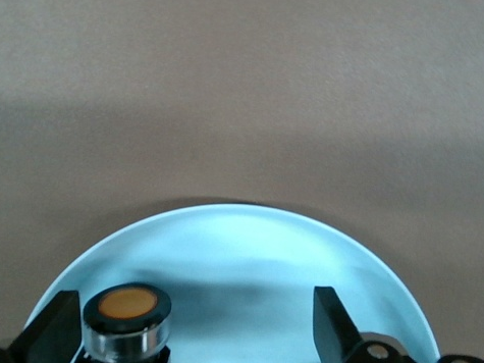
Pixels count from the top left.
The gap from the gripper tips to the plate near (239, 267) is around 0.9 inches.
